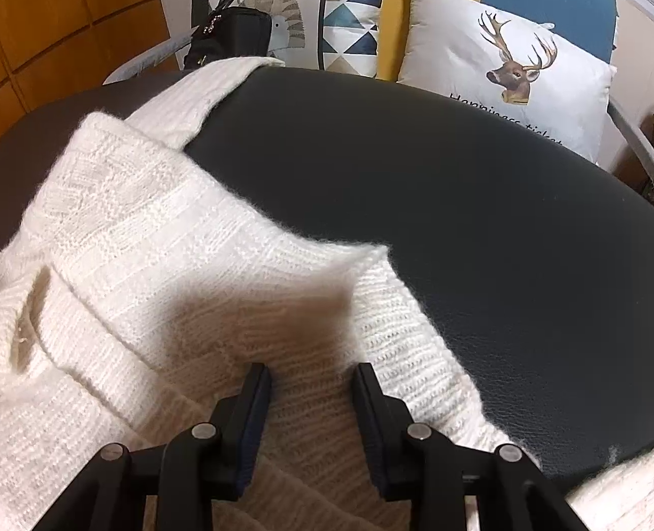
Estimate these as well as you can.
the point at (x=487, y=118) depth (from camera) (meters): 0.274
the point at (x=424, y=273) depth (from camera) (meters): 0.170
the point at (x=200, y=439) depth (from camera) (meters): 0.069
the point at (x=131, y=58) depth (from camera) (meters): 0.927
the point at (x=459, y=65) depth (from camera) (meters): 0.517
